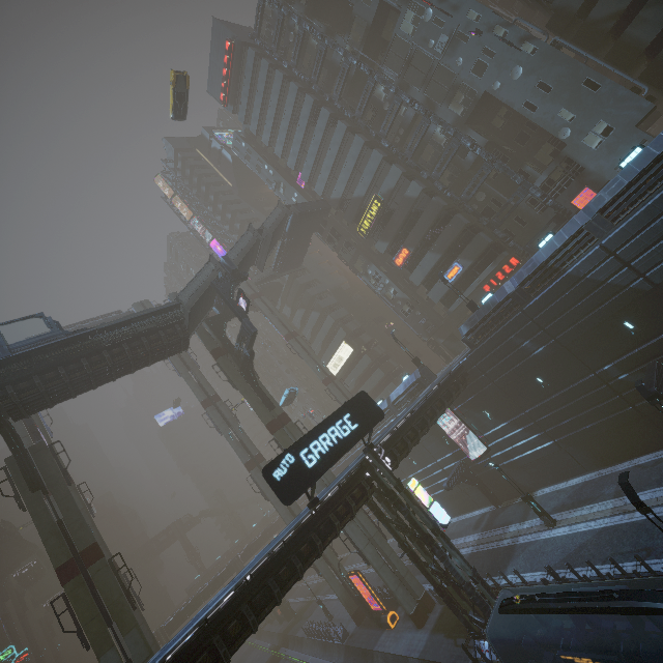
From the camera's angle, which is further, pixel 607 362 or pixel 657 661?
pixel 607 362

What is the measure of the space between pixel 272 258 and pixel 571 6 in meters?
48.3

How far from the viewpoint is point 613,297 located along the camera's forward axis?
19828mm

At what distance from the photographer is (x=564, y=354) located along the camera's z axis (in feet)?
75.3

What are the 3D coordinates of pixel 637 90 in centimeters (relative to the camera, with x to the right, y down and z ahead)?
(2349, -1848, 2544)

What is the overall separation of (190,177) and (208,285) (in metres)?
51.8

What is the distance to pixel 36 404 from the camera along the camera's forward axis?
21.2 m

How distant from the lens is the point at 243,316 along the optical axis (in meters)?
28.1

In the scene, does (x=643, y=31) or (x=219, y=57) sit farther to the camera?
(x=219, y=57)

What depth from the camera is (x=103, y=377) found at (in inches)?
931

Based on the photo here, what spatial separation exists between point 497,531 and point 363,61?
47.8 metres

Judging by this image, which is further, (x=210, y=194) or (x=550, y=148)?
(x=210, y=194)

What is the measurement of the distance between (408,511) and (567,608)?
965 cm

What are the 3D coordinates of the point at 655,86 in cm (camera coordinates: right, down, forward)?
(2422, -1833, 2480)

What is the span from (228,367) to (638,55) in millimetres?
41203

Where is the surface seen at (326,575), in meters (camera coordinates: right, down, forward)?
(-0.47, 24.58, 33.41)

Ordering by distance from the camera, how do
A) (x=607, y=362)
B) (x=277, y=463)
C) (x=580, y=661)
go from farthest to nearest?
1. (x=607, y=362)
2. (x=277, y=463)
3. (x=580, y=661)

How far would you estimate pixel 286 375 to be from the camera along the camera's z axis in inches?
3049

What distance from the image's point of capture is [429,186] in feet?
117

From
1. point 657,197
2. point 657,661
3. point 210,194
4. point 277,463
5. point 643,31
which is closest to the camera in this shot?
point 657,661

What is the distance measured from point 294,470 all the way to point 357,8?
1807 inches

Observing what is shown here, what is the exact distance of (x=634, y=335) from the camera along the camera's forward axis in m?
20.0

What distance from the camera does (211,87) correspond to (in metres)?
51.2
